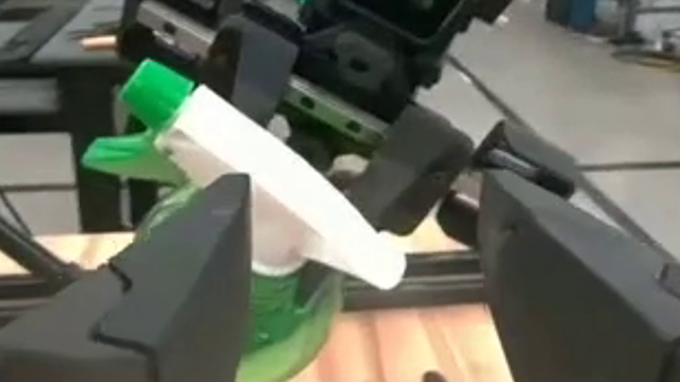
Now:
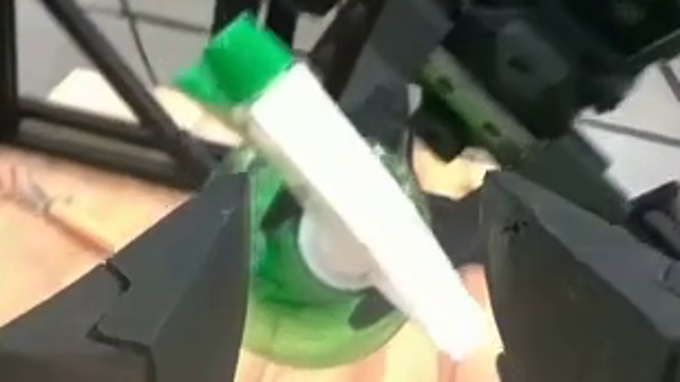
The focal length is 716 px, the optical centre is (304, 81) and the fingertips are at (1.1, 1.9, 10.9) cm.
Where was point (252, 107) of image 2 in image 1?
[174, 125]
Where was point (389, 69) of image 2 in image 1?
[261, 95]
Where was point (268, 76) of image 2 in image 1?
[180, 94]
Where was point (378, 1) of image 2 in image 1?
[234, 45]
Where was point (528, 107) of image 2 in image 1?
[374, 98]
